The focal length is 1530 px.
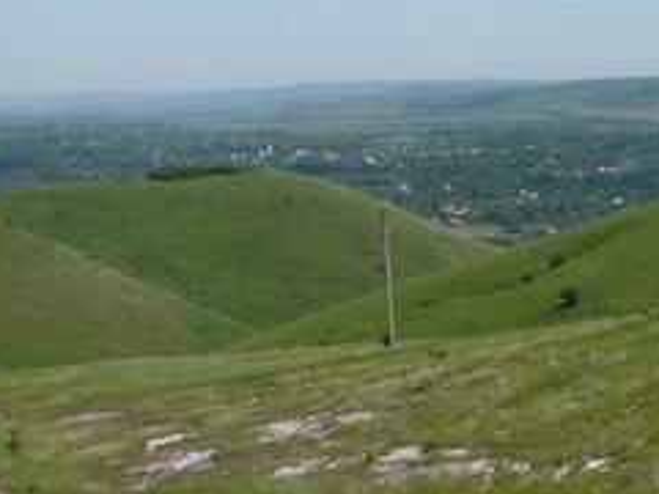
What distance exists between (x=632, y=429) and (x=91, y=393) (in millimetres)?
48747

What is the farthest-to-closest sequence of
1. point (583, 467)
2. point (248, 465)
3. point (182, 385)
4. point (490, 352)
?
point (182, 385)
point (490, 352)
point (248, 465)
point (583, 467)

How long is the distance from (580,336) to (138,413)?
19.6 metres

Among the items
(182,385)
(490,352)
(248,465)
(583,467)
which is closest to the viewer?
(583,467)

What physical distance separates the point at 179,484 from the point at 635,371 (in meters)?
12.8

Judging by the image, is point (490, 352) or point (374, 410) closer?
point (374, 410)

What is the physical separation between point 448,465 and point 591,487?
6.78m

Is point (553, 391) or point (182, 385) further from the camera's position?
point (182, 385)

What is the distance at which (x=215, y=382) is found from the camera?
243 ft

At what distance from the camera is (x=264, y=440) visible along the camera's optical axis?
47.1 meters

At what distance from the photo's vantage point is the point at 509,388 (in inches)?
1806

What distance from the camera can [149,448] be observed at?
5125cm

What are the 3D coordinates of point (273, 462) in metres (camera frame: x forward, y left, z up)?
(42.64, 1.56, -5.97)

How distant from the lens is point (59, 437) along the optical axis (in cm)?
6025

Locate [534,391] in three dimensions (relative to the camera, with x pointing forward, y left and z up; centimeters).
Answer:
(4462, -595, -419)

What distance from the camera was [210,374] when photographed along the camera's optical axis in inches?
3118

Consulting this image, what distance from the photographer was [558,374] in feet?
151

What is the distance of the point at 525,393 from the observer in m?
44.5

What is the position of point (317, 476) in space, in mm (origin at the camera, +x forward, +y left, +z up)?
(38208, 304, -5690)

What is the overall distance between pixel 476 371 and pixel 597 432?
694 inches

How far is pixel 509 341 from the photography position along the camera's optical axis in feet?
226

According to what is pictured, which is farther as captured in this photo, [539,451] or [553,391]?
[553,391]

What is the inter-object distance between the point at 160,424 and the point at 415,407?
14.5 m
